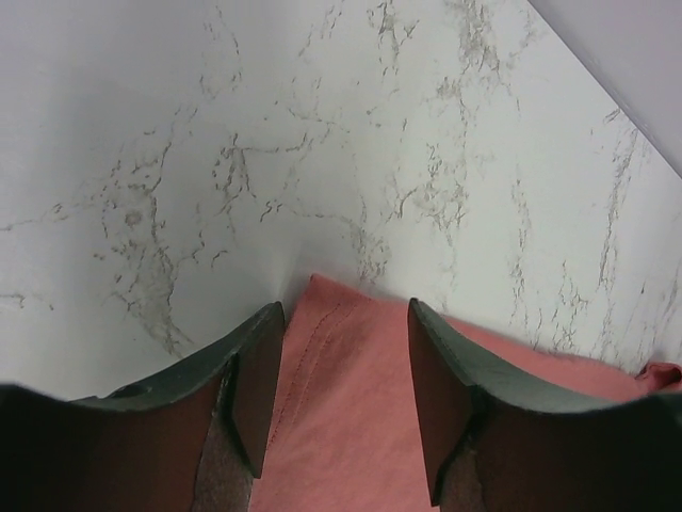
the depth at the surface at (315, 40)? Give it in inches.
5.4 inches
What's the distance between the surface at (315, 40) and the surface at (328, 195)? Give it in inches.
2.0 inches
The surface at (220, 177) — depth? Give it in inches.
5.1 inches
